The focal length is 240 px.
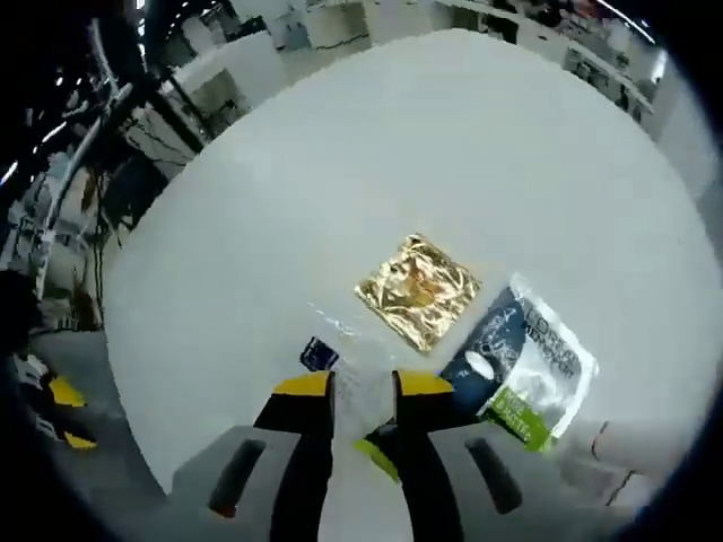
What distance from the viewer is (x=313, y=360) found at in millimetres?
154

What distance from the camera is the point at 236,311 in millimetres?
175

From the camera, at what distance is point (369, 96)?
0.262m

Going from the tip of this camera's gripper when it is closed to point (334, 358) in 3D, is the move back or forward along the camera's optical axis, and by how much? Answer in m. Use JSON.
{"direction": "forward", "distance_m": 0.025}

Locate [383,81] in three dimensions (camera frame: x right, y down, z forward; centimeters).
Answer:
(3.0, -27.5, 27.6)

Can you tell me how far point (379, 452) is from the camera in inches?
4.67

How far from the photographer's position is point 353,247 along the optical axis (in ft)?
0.595

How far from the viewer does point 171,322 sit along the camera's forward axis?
0.179 meters

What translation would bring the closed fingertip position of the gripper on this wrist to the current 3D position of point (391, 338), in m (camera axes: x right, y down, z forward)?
(0.007, -0.008, 0.025)

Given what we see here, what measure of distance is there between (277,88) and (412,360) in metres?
2.065

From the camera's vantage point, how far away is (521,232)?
166mm

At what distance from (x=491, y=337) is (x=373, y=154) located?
192 millimetres

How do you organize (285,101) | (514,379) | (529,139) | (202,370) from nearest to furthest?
1. (514,379)
2. (202,370)
3. (529,139)
4. (285,101)

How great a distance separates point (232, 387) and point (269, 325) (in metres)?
0.063

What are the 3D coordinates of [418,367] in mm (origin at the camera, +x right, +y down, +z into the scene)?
(36, 66, 143)

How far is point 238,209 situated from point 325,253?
0.114m

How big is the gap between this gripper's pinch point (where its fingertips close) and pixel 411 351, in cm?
2.9

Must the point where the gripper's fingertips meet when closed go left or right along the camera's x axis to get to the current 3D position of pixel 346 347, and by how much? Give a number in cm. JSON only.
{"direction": "left", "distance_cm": 2.3}

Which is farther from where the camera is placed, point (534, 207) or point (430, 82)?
point (430, 82)

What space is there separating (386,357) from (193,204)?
27.6 centimetres

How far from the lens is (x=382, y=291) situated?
6.52 inches

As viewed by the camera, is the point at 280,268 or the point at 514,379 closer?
the point at 514,379

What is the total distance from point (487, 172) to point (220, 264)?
10.41 inches

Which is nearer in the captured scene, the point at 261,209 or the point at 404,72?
the point at 261,209

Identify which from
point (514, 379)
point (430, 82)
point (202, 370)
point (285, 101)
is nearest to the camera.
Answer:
point (514, 379)

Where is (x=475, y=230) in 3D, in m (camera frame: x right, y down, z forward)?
(0.088, -0.028, 0.172)

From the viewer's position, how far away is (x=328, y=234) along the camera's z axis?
189mm
